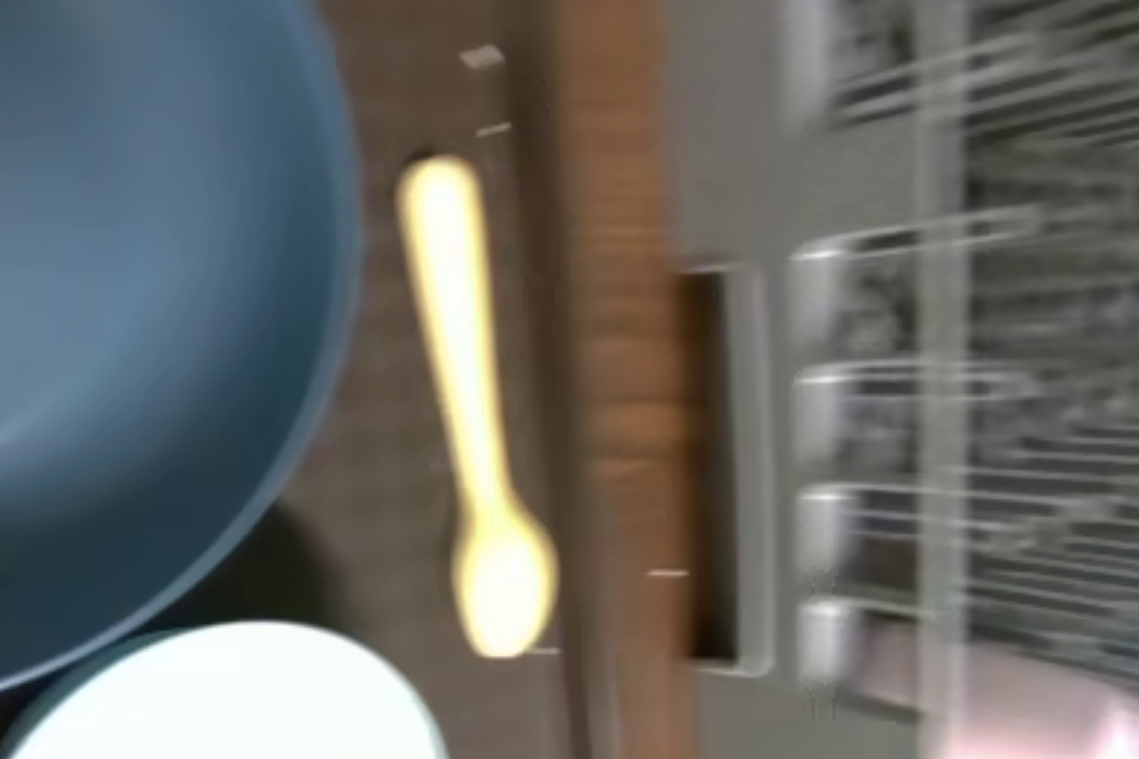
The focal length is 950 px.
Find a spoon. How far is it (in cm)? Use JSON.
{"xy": [503, 570], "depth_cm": 31.2}
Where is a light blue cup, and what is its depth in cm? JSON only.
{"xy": [226, 716], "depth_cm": 25.9}
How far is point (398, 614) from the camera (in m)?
0.300
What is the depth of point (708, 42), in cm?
32.4
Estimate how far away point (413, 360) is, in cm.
29.4
